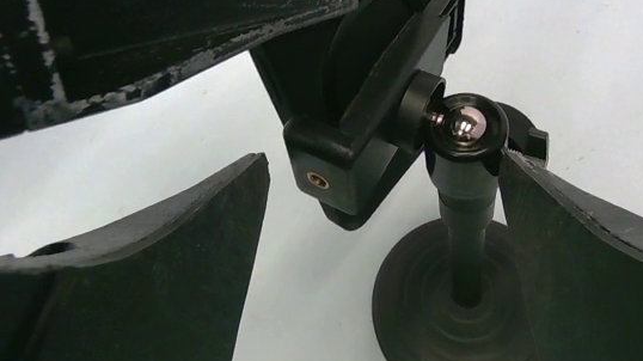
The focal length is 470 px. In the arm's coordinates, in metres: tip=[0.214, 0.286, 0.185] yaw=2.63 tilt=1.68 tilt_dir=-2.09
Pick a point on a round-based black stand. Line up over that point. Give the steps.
Round-based black stand: pixel (454, 334)
Where the gripper would land: (382, 166)
Error right in the image ≈ 0.026 m
Error up in the image ≈ 0.004 m
Image right, in the arm's axes = (cos(yaw), sin(yaw)) = (cos(2.63), sin(2.63)) = (-0.872, 0.490)
Image up, in the arm's axes = (-sin(yaw), cos(yaw)) = (-0.490, -0.872)
Move = error right · image right + error up · image up = 0.026 · (-0.872, 0.490) + 0.004 · (-0.490, -0.872) = (-0.025, 0.009) m
New position = tip + move = (0.214, 0.286) + (-0.025, 0.009) = (0.189, 0.295) m
Distance to move = √((-0.025)² + 0.009²) = 0.027 m
Lined up already (within 0.02 m)? 0.027 ≥ 0.02, so no
